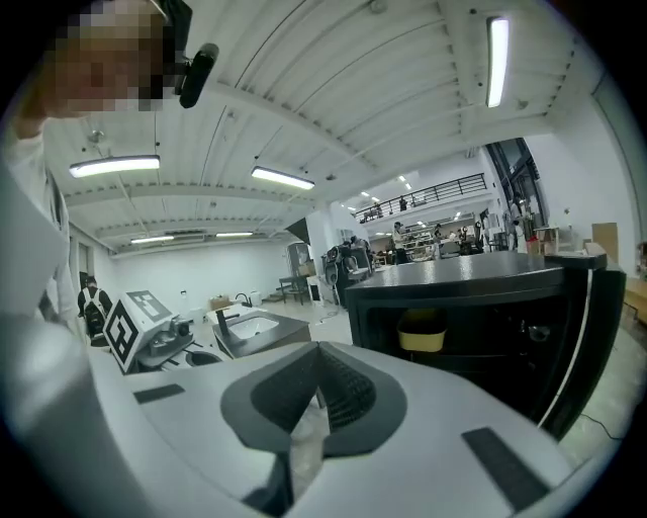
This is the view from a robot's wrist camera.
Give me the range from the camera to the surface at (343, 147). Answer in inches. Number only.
80.0
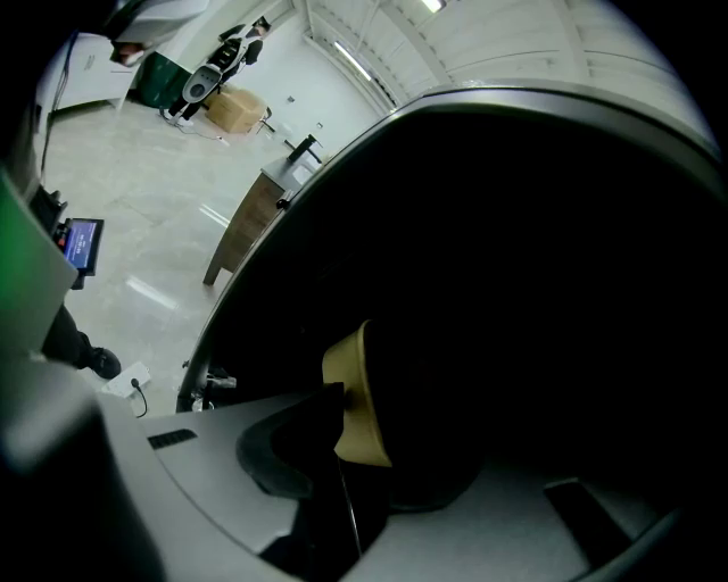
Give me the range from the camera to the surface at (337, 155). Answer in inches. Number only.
2.9
